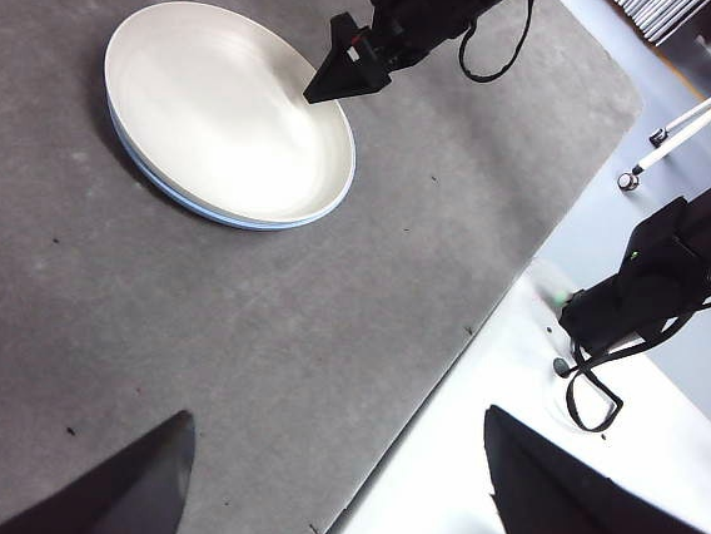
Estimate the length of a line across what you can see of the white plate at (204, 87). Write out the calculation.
True size: about 20.9 cm
Edge pixels: (124, 22), (330, 210)
Size in the image = sqrt((330 - 124)^2 + (210 - 22)^2) = 279 px
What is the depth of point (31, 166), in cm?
37.9
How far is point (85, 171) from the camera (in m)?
0.40
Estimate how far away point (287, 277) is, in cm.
43.7
